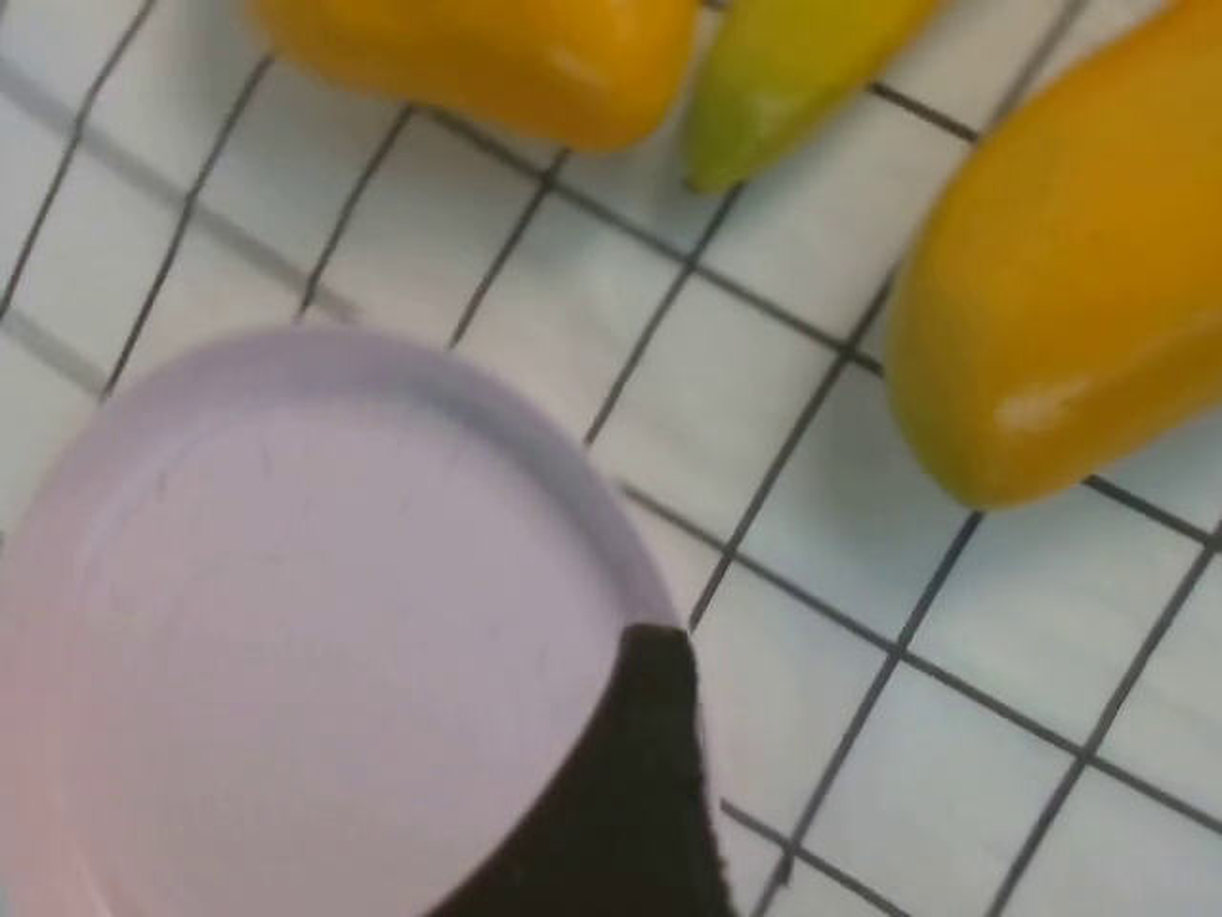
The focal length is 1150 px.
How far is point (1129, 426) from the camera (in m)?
0.20
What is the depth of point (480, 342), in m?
0.26
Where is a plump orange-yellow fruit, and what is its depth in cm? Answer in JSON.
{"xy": [1058, 316], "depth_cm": 19.0}
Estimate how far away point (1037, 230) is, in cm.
19.2
